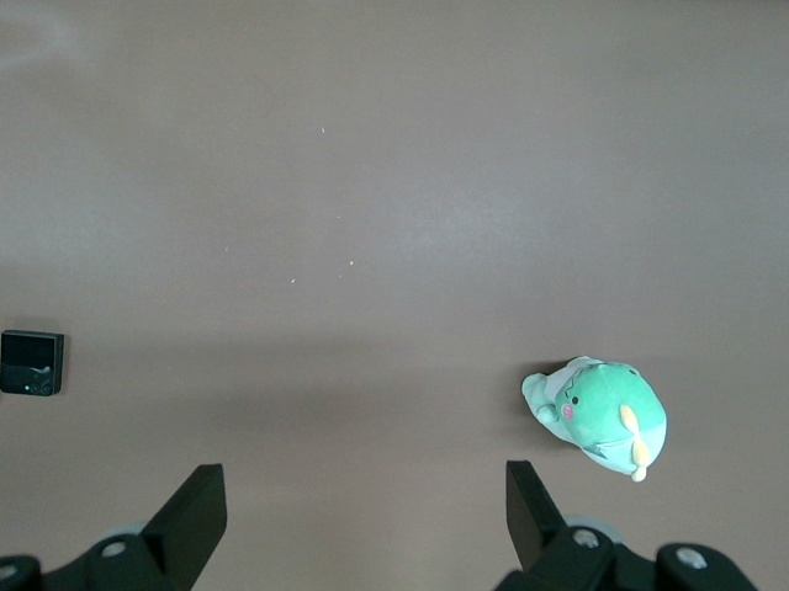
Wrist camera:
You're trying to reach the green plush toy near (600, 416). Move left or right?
right
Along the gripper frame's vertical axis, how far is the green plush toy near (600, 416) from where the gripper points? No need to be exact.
0.10 metres down
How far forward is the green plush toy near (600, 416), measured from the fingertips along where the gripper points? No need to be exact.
0.30 metres
